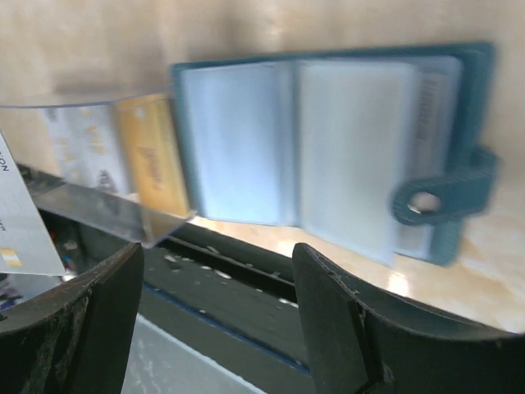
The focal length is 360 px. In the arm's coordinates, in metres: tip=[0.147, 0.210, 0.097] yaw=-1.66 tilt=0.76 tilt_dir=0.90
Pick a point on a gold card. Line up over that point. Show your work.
Gold card: pixel (143, 115)
Spot straight below the gripper: (299, 190)
Offset right in the picture ~ -0.111 m
Offset up in the picture ~ 0.026 m
Picture right, in the arm's axes = (cos(yaw), sin(yaw)) = (cos(-1.66), sin(-1.66)) = (-0.089, -0.996)
Picture up, in the arm's axes = (-sin(yaw), cos(yaw)) = (0.996, -0.089)
Move = offset right * picture right + offset up * picture up = -0.111 * (-0.089, -0.996) + 0.026 * (0.996, -0.089) = (0.036, 0.108) m
Goal = tip + move = (0.147, 0.210) + (0.036, 0.108) = (0.183, 0.318) m
Length of the move = sqrt(0.036**2 + 0.108**2) = 0.114 m
Lined up before moving (within 0.02 m)? 0.114 >= 0.02, so no
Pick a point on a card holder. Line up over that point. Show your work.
Card holder: pixel (392, 176)
Spot straight below the gripper: (299, 190)
Offset right in the picture ~ 0.047 m
Offset up in the picture ~ 0.023 m
Picture right, in the arm's axes = (cos(yaw), sin(yaw)) = (cos(-1.66), sin(-1.66)) = (-0.089, -0.996)
Picture up, in the arm's axes = (-sin(yaw), cos(yaw)) = (0.996, -0.089)
Move = offset right * picture right + offset up * picture up = 0.047 * (-0.089, -0.996) + 0.023 * (0.996, -0.089) = (0.019, -0.049) m
Goal = tip + move = (0.147, 0.210) + (0.019, -0.049) = (0.166, 0.161) m
Length of the move = sqrt(0.019**2 + (-0.049)**2) = 0.053 m
Lined up before moving (within 0.02 m)? 0.053 >= 0.02, so no
